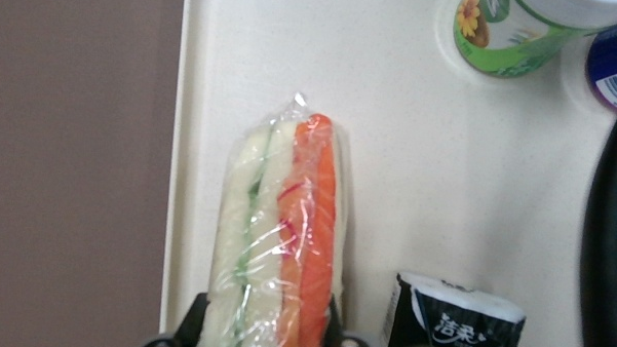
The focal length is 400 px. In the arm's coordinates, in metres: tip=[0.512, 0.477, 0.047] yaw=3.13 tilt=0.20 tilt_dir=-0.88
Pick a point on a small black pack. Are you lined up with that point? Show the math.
Small black pack: pixel (456, 330)
Spot straight below the gripper: (268, 309)
Gap right in the image ~ 0.075 m
Gap up in the image ~ -0.013 m
Image right, in the arm's axes = (cos(yaw), sin(yaw)) = (cos(3.13), sin(3.13)) = (-1.000, 0.012)
Image up, in the arm's axes = (-sin(yaw), cos(yaw)) = (-0.012, -1.000)
Move = gap right * image right + gap up * image up = 0.075 * (-1.000, 0.012) + (-0.013) * (-0.012, -1.000) = (-0.075, 0.014) m
Goal = tip + move = (0.512, 0.477) + (-0.075, 0.014) = (0.437, 0.491) m
Distance to move = sqrt((-0.075)**2 + 0.014**2) = 0.076 m
Lined up (within 0.02 m)? 0.076 >= 0.02, so no
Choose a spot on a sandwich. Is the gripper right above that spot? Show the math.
Sandwich: pixel (272, 257)
Spot straight below the gripper: (268, 309)
Gap right in the image ~ 0.005 m
Gap up in the image ~ 0.023 m
Image right, in the arm's axes = (cos(yaw), sin(yaw)) = (cos(3.13), sin(3.13)) = (-1.000, 0.012)
Image up, in the arm's axes = (-sin(yaw), cos(yaw)) = (-0.012, -1.000)
Move = gap right * image right + gap up * image up = 0.005 * (-1.000, 0.012) + 0.023 * (-0.012, -1.000) = (-0.005, -0.023) m
Goal = tip + move = (0.512, 0.477) + (-0.005, -0.023) = (0.507, 0.454) m
Distance to move = sqrt((-0.005)**2 + (-0.023)**2) = 0.024 m
Lined up (within 0.02 m)? 0.024 >= 0.02, so no
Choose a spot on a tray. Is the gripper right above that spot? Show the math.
Tray: pixel (400, 185)
Spot straight below the gripper: (268, 309)
Gap right in the image ~ 0.057 m
Gap up in the image ~ 0.048 m
Image right, in the arm's axes = (cos(yaw), sin(yaw)) = (cos(3.13), sin(3.13)) = (-1.000, 0.012)
Image up, in the arm's axes = (-sin(yaw), cos(yaw)) = (-0.012, -1.000)
Move = gap right * image right + gap up * image up = 0.057 * (-1.000, 0.012) + 0.048 * (-0.012, -1.000) = (-0.058, -0.047) m
Goal = tip + move = (0.512, 0.477) + (-0.058, -0.047) = (0.454, 0.430) m
Distance to move = sqrt((-0.058)**2 + (-0.047)**2) = 0.075 m
Lined up (within 0.02 m)? 0.075 >= 0.02, so no
